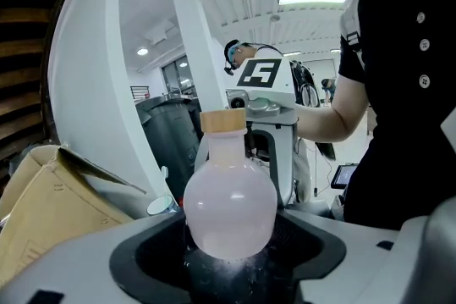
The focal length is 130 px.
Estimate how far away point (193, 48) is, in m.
1.069
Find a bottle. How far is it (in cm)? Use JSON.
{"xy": [231, 201], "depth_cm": 6.2}
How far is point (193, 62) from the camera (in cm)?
111.9
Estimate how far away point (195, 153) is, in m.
1.079
